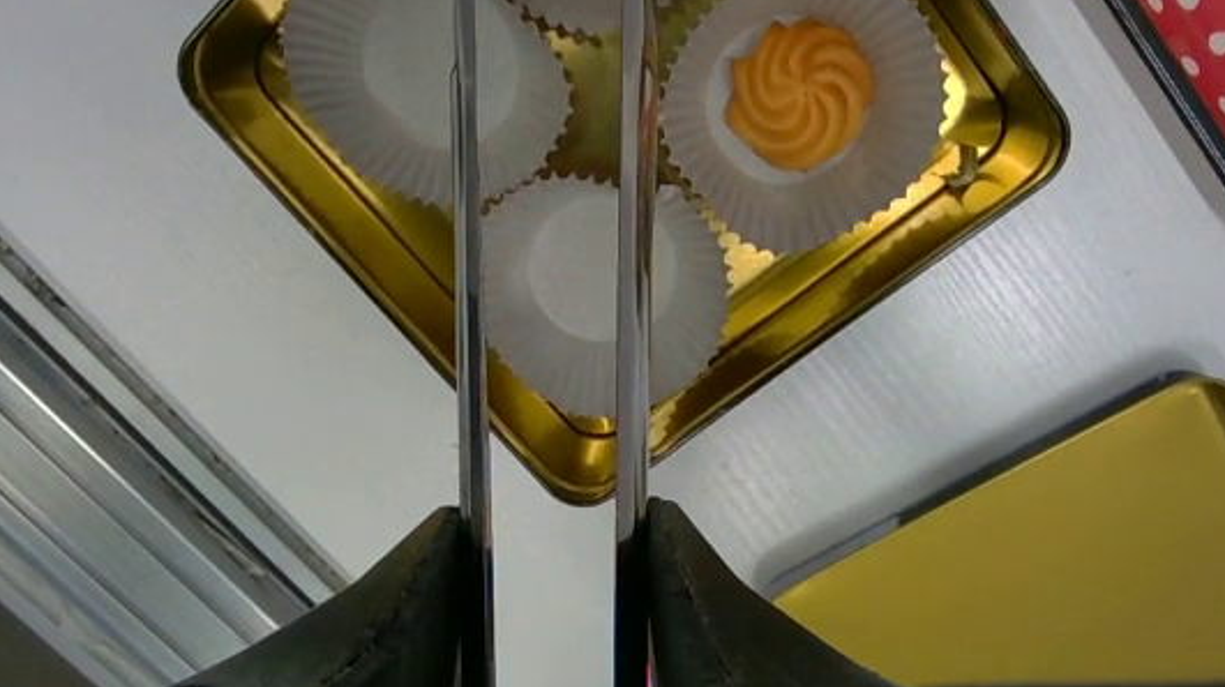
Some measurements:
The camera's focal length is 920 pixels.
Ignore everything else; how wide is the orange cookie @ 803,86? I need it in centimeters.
approx. 4.0cm
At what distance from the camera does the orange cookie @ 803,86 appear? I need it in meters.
approx. 0.256m
